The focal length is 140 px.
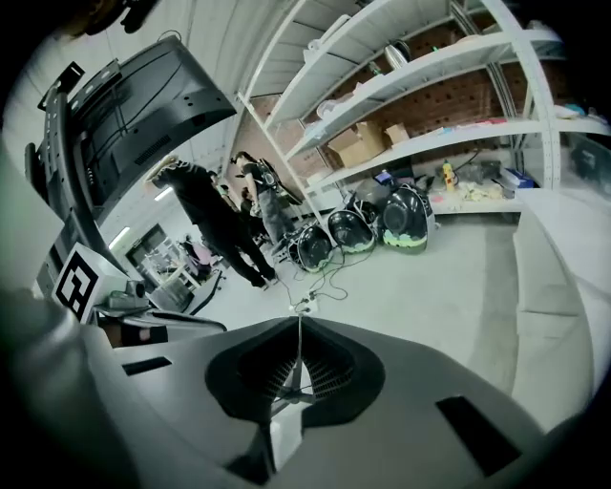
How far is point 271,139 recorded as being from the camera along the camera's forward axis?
51.05 inches

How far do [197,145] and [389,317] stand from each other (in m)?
4.523

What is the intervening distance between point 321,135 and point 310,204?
79.4cm

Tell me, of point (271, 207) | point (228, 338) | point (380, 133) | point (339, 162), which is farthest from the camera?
point (271, 207)

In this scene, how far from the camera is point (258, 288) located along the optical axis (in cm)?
159.1

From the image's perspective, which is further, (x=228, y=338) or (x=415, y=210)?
(x=415, y=210)

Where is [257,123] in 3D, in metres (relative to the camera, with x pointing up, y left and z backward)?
(2.207, 0.832, -2.073)

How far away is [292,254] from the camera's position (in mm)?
1272

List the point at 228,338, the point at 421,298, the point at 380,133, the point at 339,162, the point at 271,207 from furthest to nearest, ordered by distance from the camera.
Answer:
the point at 271,207 → the point at 339,162 → the point at 380,133 → the point at 421,298 → the point at 228,338

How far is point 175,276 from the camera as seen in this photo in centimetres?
178.0

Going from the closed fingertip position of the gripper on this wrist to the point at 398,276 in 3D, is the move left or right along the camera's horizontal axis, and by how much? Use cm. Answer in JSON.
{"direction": "right", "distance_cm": 56.8}

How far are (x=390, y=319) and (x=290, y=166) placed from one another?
1575mm

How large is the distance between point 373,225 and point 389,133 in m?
0.678

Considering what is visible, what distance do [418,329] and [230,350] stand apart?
74.9 cm

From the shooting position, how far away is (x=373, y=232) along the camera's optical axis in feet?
3.256

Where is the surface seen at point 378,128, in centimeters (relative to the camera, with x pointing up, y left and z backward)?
(92.4, -58.6, -87.0)

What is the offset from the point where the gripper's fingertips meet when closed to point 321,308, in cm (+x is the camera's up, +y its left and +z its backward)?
(-35.3, -12.1, -78.4)

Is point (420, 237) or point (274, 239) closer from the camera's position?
point (420, 237)

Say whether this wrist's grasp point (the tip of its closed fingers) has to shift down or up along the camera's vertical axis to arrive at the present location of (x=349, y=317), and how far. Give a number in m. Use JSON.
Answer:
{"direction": "down", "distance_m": 0.342}

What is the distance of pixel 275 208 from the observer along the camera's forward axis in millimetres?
1965

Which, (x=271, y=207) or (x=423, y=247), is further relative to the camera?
(x=271, y=207)

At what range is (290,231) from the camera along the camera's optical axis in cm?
216.3

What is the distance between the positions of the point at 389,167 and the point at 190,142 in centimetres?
391.3

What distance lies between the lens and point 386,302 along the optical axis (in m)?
0.683

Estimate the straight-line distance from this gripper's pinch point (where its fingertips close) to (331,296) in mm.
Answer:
898

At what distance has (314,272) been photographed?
4.136 feet

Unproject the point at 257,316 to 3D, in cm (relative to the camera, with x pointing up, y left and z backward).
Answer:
(-61.9, 40.8, -117.0)
